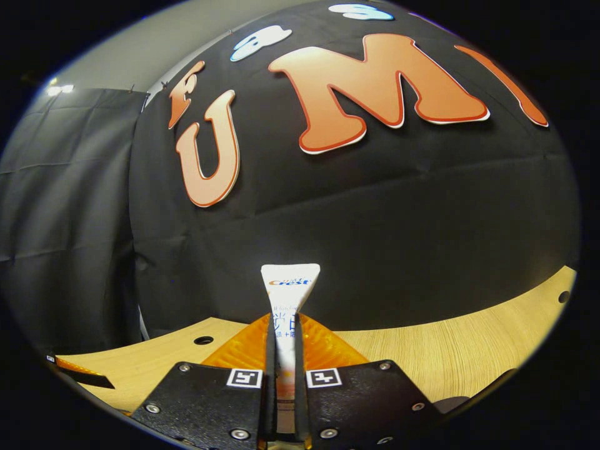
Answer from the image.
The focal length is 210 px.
### Of the spot at pixel [422, 204] and the spot at pixel [318, 188], which is a longer way from the camera? Reply in plain English.
Checking the spot at pixel [422, 204] against the spot at pixel [318, 188], the farther from the camera turns out to be the spot at pixel [318, 188].

### Is the spot at pixel [293, 120] or the spot at pixel [143, 270] the nearer one? Reply in plain English.
In the comparison between the spot at pixel [293, 120] and the spot at pixel [143, 270], the closer to the camera is the spot at pixel [293, 120].

### Looking at this photo, what's the depth of the spot at pixel [248, 149]? Report lengths in m. Reply in plain English.
From the lens, the spot at pixel [248, 149] is about 0.379 m away.

